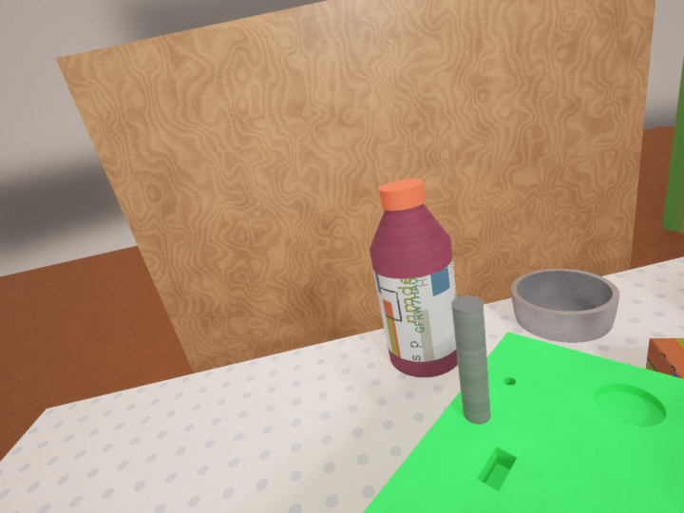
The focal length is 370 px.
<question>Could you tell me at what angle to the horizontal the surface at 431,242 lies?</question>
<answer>60°.</answer>
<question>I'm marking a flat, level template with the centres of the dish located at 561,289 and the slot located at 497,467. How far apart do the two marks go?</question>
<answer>20.0 cm.</answer>
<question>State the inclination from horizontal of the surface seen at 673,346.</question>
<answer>0°.</answer>
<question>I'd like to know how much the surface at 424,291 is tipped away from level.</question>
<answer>90°.</answer>
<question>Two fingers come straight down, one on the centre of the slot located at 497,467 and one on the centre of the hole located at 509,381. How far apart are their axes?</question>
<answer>4.8 cm.</answer>
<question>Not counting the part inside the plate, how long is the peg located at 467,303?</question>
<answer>5.7 cm.</answer>
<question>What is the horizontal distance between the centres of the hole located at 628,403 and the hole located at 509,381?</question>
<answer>4.5 cm.</answer>
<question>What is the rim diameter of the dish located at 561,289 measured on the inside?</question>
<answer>6.6 cm.</answer>
